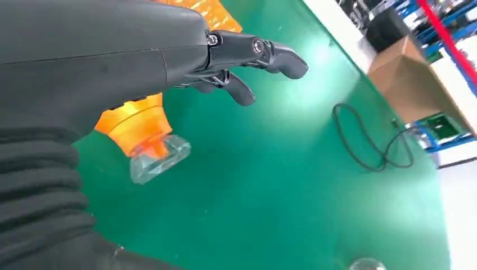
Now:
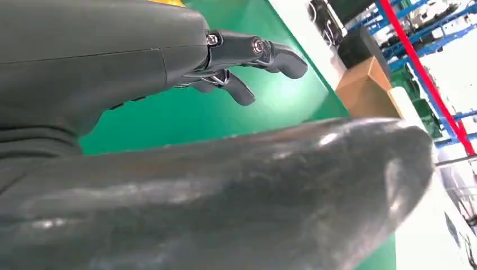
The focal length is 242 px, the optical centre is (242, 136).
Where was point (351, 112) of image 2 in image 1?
[387, 98]
